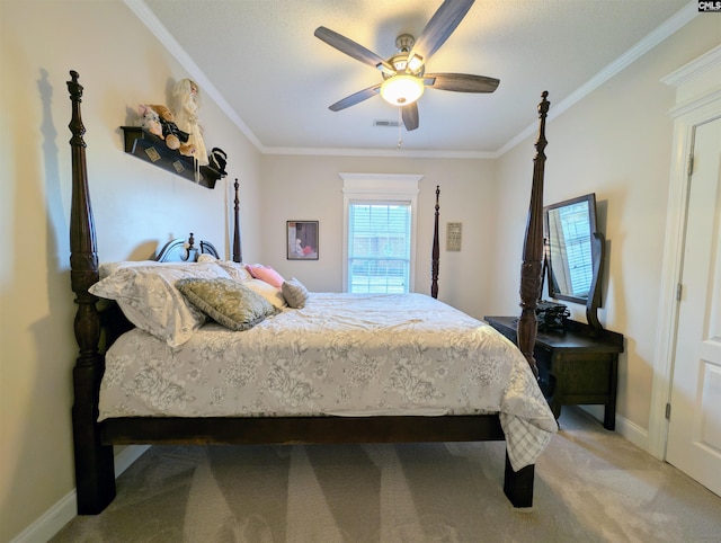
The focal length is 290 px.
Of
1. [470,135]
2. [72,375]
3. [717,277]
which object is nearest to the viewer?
[72,375]

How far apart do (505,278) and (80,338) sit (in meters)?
4.12

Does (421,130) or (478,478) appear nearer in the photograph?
(478,478)

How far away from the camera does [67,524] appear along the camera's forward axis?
1308mm

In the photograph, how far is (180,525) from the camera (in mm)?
1327

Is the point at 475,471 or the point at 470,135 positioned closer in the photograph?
the point at 475,471

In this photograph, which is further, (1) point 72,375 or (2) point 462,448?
(2) point 462,448

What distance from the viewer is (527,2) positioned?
1675 millimetres

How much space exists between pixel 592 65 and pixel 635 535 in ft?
9.77

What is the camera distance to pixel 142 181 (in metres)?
1.83

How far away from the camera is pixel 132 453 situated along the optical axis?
171 centimetres

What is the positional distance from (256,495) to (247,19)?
9.09 ft

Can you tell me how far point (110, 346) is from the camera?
1415mm

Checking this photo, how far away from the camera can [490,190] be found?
4242 millimetres

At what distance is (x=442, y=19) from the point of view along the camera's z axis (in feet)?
4.78

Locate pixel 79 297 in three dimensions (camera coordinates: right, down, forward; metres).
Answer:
(-1.26, 0.12, 1.30)

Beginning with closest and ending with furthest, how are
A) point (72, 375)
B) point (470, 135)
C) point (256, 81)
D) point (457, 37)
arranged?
point (72, 375)
point (457, 37)
point (256, 81)
point (470, 135)

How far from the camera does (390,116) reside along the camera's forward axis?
3.10 meters

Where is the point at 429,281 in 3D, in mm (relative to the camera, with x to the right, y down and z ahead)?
(1028, 142, 4297)

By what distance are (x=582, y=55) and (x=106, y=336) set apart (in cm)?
355

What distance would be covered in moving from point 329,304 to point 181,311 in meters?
1.13

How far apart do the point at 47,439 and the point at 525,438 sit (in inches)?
84.1

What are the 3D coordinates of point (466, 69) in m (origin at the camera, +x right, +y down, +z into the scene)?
(0.85, -1.61, 2.30)
